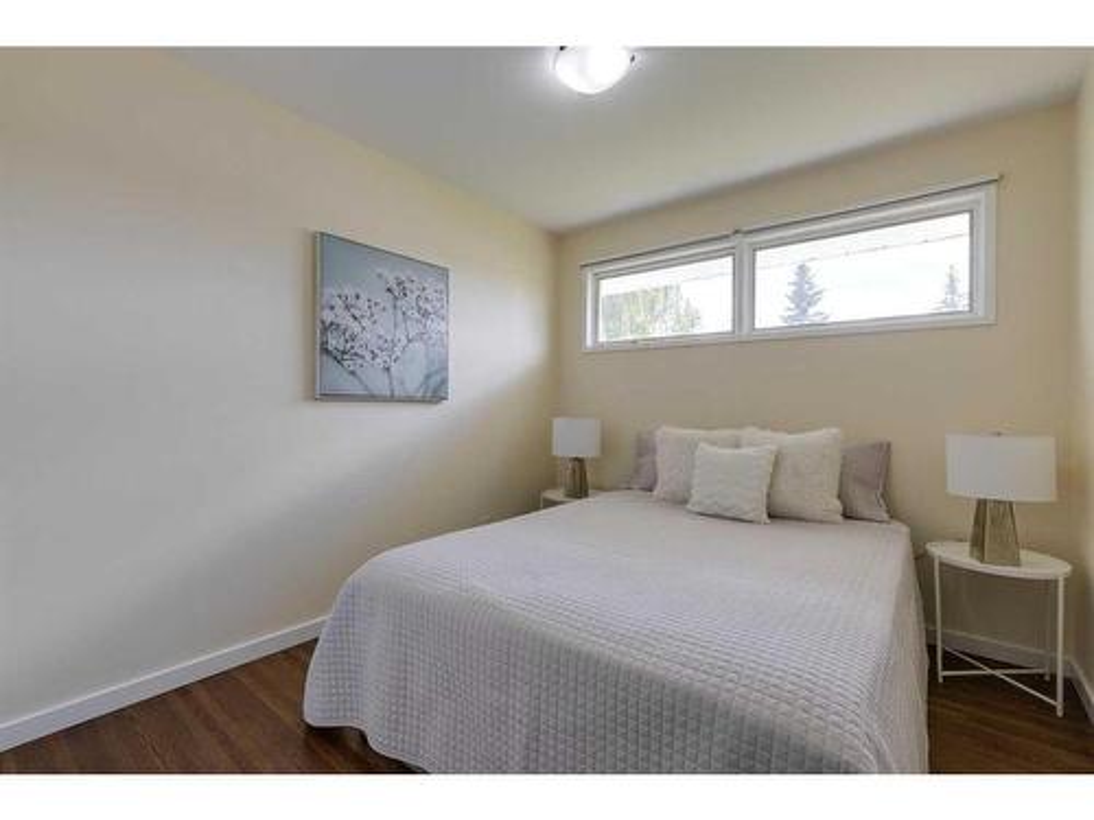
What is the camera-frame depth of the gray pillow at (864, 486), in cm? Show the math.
Edge pixels: (866, 442), (866, 520)
Real span across the view ≈ 36.6 cm
Span in pixels = 520 - 442 = 78 px
Focal length ≈ 480 px
Distance from the camera = focal length * real span / span in pixels = 480 * 36.6 / 78 = 225.2 cm
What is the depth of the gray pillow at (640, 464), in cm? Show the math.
Edge pixels: (651, 430), (639, 490)
Real span across the view ≈ 36.7 cm
Span in pixels = sqrt((651 - 639)^2 + (490 - 430)^2) = 61 px
Distance from the camera = focal length * real span / span in pixels = 480 * 36.7 / 61 = 288.8 cm
